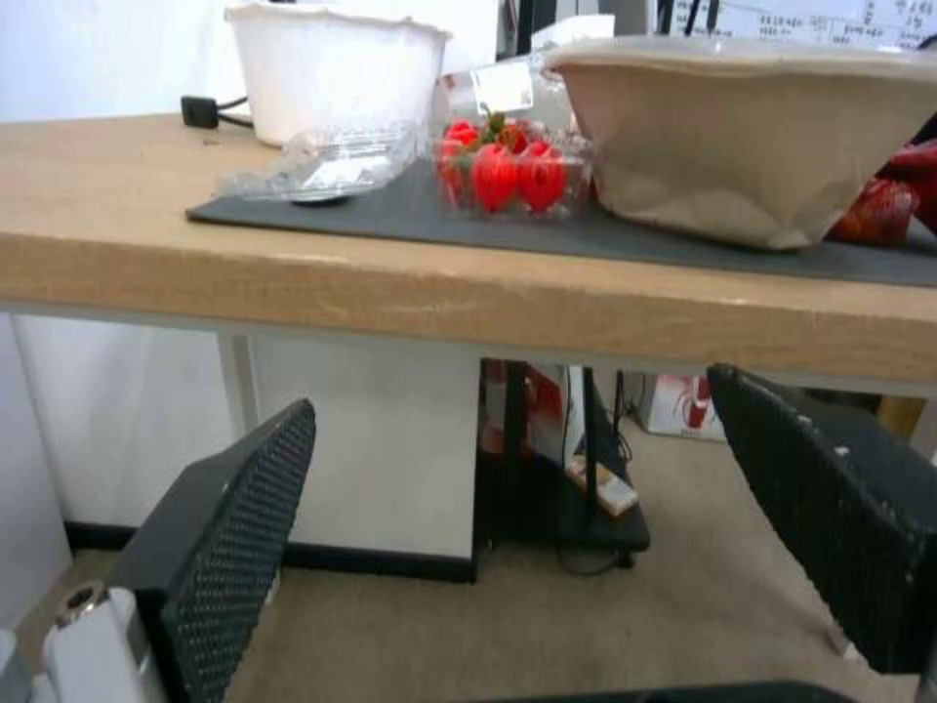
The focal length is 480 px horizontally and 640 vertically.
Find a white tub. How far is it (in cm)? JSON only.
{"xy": [327, 69], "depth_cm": 40.0}
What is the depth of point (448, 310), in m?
0.184
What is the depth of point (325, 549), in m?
1.040
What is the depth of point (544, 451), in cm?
123.9
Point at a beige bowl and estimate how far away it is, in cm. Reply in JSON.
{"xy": [737, 140], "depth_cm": 20.6}
